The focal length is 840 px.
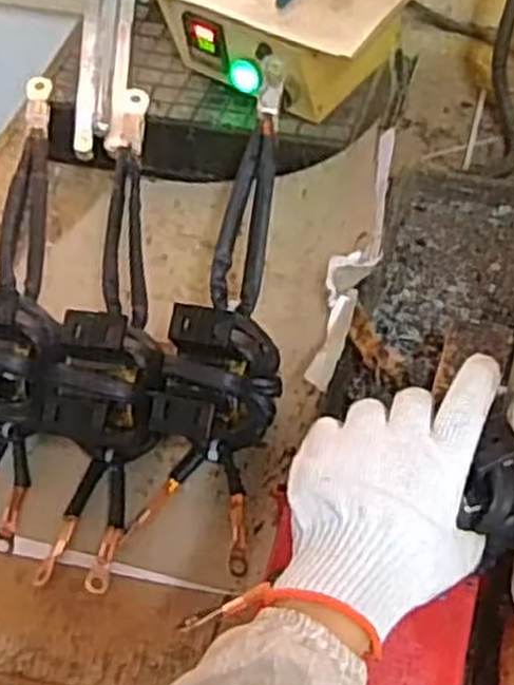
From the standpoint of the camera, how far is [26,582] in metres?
0.677

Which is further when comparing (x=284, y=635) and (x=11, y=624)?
(x=11, y=624)

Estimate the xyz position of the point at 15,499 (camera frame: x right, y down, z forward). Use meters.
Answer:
(-0.202, 0.135, 0.727)

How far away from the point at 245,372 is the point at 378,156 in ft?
0.786

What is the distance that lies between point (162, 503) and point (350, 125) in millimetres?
426

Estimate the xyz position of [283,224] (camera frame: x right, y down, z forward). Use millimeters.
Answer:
(29, -111, 857)

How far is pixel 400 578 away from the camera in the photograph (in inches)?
14.86

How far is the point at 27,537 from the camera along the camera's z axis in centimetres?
70.4

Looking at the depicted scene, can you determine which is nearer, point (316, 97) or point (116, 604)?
point (116, 604)

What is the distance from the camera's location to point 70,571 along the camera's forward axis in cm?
68.2

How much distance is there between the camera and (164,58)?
976 mm

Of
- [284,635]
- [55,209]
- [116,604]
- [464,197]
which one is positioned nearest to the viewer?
[284,635]

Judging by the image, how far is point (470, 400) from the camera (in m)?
0.429

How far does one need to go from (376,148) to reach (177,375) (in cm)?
27.7

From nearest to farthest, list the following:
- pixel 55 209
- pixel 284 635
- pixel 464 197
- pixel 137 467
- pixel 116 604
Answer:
pixel 284 635 → pixel 116 604 → pixel 137 467 → pixel 464 197 → pixel 55 209

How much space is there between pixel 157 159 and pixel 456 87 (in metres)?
0.335

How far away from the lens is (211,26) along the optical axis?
34.74 inches

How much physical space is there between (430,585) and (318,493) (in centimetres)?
7.1

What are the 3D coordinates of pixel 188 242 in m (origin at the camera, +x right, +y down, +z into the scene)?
(-0.065, -0.095, 0.885)

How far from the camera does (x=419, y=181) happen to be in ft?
2.795

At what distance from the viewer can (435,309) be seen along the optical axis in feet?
2.519

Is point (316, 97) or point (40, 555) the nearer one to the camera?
point (40, 555)

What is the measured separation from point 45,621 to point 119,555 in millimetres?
74
